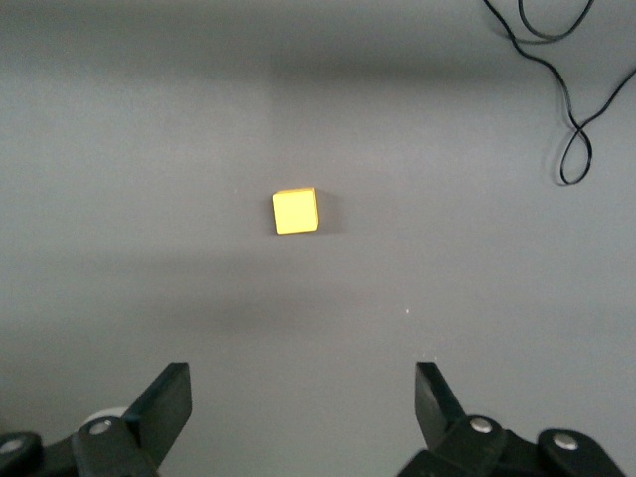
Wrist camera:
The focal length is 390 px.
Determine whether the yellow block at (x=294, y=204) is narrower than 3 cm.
no
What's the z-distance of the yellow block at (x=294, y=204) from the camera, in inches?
around 18.8 in
